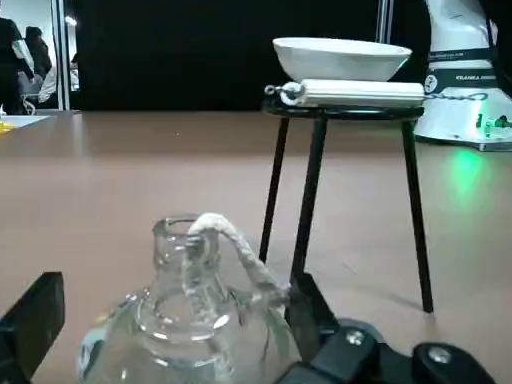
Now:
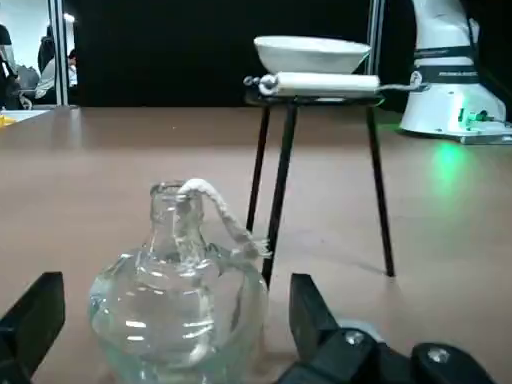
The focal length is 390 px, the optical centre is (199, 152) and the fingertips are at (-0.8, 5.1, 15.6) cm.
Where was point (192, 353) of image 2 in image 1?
out of view
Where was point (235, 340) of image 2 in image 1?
out of view
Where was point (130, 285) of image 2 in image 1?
[129, 345]
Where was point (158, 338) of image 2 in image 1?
out of view
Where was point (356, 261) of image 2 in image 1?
[389, 293]
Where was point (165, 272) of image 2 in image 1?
[172, 334]
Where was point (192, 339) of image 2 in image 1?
out of view
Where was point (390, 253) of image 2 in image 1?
[429, 286]
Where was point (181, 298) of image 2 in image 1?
[192, 369]
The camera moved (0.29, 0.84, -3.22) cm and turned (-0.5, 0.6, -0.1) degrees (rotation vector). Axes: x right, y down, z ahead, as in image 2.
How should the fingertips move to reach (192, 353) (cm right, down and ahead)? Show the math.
In image 1: out of view, so can't triangulate
Estimated depth ≈ 15.0 cm
Right of the camera = (x − centre x) × depth / focal length = (192 − 199) × 15.0 / 390 = -0.3 cm
Down from the camera = (y − centre y) × depth / focal length = (353 − 152) × 15.0 / 390 = 7.7 cm
From the fingertips = (right, down, depth) − fingertips = (-0.3, 7.7, 15.0) − (-0.8, 5.1, 15.6) = (0.5, 2.6, -0.6) cm
Would closing now pinch that exact spot? no
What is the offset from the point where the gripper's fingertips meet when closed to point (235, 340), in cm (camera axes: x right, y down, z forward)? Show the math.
In image 1: out of view, so can't triangulate
Estimated depth ≈ 16.0 cm
Right of the camera = (x − centre x) × depth / focal length = (235 − 199) × 16.0 / 390 = 1.5 cm
Down from the camera = (y − centre y) × depth / focal length = (340 − 152) × 16.0 / 390 = 7.7 cm
From the fingertips = (right, down, depth) − fingertips = (1.5, 7.7, 16.0) − (-0.8, 5.1, 15.6) = (2.3, 2.6, 0.4) cm
Would closing now pinch that exact spot? no
